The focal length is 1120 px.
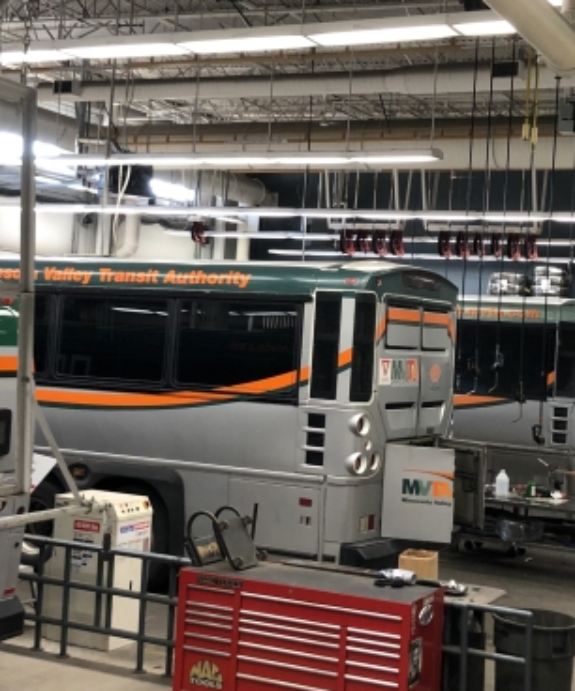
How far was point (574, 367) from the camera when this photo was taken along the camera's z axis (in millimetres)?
13745

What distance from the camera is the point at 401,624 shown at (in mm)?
6156

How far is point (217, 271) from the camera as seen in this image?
10.1 meters

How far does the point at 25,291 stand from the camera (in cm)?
440

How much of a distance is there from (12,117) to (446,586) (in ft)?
36.0

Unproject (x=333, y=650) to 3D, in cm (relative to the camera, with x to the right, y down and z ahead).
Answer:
(26, 168, 631)

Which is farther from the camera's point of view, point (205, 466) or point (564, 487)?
point (564, 487)

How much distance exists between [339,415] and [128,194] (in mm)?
13693

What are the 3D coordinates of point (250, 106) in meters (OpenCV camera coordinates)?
(-0.74, -4.83, 22.39)

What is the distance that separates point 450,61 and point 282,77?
2649mm

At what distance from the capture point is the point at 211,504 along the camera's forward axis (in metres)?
9.83

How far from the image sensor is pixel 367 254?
21.5m

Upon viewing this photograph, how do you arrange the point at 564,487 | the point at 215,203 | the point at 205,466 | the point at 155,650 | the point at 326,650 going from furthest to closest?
the point at 215,203, the point at 564,487, the point at 205,466, the point at 155,650, the point at 326,650

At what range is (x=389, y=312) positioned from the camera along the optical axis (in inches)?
377

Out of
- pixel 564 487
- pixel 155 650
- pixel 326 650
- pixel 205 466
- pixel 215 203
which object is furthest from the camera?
pixel 215 203

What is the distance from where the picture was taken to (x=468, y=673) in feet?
23.3

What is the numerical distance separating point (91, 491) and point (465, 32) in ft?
15.4

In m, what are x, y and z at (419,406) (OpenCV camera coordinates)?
(1.20, 0.55, 10.20)

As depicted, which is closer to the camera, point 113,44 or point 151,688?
point 151,688

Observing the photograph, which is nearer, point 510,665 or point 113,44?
point 510,665

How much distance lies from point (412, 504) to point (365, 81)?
28.0ft

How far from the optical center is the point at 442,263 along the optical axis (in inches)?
1151

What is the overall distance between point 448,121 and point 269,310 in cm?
1155
